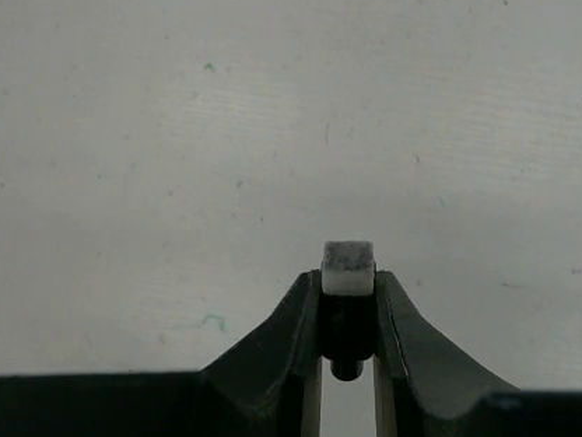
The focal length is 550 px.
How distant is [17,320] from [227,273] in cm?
14.9

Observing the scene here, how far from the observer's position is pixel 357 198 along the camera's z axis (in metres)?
0.298

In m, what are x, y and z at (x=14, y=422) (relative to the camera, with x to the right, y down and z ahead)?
(-0.017, 0.012, 0.035)

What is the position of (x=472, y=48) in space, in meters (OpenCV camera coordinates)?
(0.094, -0.088, 0.274)

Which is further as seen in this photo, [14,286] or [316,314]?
[14,286]

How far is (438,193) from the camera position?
0.932ft

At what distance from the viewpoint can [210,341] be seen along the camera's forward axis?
330 millimetres

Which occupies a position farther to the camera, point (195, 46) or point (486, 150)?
point (195, 46)

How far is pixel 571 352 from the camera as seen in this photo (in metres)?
0.268

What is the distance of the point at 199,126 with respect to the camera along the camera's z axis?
0.325 m

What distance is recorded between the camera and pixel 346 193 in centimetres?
30.0

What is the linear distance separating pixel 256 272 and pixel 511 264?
140mm

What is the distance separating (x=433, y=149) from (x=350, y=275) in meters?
0.182

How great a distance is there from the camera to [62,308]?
1.184ft

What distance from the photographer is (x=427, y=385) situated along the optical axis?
0.247ft

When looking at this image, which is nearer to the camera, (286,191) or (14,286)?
(286,191)

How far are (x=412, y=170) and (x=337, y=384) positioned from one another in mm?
125

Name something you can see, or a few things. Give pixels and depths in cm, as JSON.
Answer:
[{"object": "short pen cap", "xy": [349, 264], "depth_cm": 12.1}]
